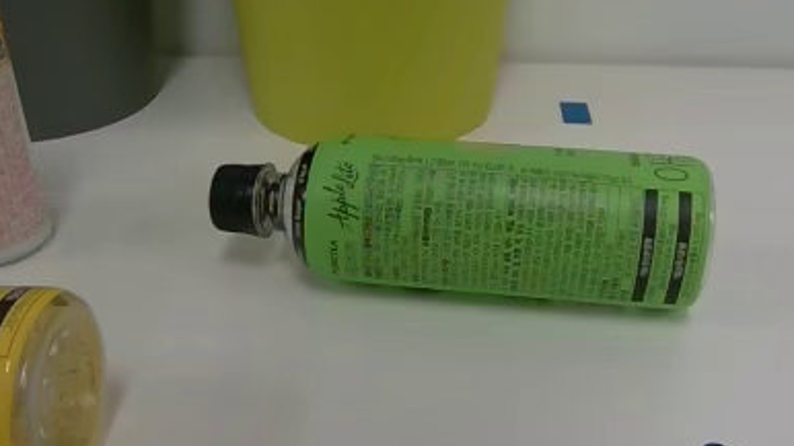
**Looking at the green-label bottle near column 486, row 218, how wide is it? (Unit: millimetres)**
62 millimetres

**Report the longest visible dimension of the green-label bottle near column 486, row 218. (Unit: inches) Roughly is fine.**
8 inches

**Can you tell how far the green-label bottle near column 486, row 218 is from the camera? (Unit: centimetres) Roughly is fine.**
31 centimetres

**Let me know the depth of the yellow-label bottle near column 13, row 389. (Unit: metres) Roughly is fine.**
0.22 metres

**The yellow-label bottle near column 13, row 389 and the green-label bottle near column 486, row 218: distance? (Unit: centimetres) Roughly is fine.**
17 centimetres

